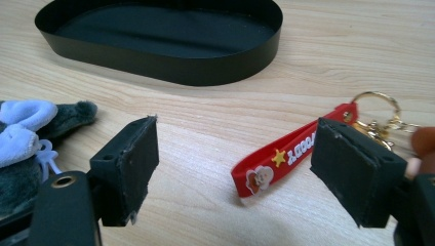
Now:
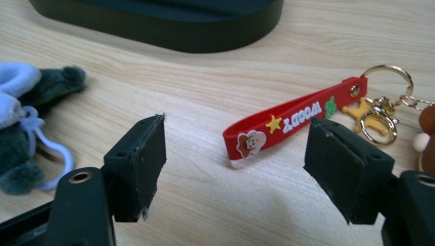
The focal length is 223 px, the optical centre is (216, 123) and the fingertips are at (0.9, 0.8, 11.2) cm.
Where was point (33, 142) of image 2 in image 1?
[46, 174]
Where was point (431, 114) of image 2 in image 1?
[423, 137]
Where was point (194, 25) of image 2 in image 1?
[197, 61]
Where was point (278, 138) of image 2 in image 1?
[284, 171]
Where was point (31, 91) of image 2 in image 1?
[47, 125]
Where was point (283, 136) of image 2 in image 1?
[289, 168]
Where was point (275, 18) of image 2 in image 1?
[272, 53]
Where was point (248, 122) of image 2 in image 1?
[255, 158]
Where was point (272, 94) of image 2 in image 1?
[273, 123]
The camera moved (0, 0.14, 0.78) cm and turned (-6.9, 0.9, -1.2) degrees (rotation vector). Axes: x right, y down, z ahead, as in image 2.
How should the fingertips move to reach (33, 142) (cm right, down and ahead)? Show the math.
Match in image 1: (46, 174)
Lens distortion: small
Without the rotation = (46, 174) rotated by (6.9, -0.9, 1.2) degrees = (43, 143)
Parallax in x = 43 − 33 = 10 px
Pixels from centre = 43 − 216 = -173 px
Depth = (focal length × move right − pixels from centre × move ahead) ÷ parallax = (223 × 0 − (-173) × 0.78) ÷ 10 = (0 − (-134.94)) ÷ 10 = 134.94 ÷ 10 = 13.5 cm
Right of the camera = (x − centre x) × depth ÷ focal length = (33 − 216) × 13.5 ÷ 223 = -11.1 cm
Down from the camera = (y − centre y) × depth ÷ focal length = (142 − 123) × 13.5 ÷ 223 = 1.2 cm
From the fingertips = (right, down, depth) − fingertips = (-11.1, 1.2, 13.5) − (0.9, 0.8, 11.2) = (-12.0, 0.4, 2.3) cm
Is that point where the fingertips would close? no
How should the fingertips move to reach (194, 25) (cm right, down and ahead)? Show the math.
Match in image 1: (197, 61)
Lens distortion: small
Without the rotation = (197, 61) rotated by (6.9, -0.9, 1.2) degrees = (194, 30)
Parallax in y = 30 − 25 = 5 px, too small to triangulate
Depth ≈ 16.8 cm
Right of the camera = (x − centre x) × depth ÷ focal length = (194 − 216) × 16.8 ÷ 223 = -1.7 cm
Down from the camera = (y − centre y) × depth ÷ focal length = (25 − 123) × 16.8 ÷ 223 = -7.4 cm
From the fingertips = (right, down, depth) − fingertips = (-1.7, -7.4, 16.8) − (0.9, 0.8, 11.2) = (-2.6, -8.2, 5.6) cm
Is that point where the fingertips would close? no
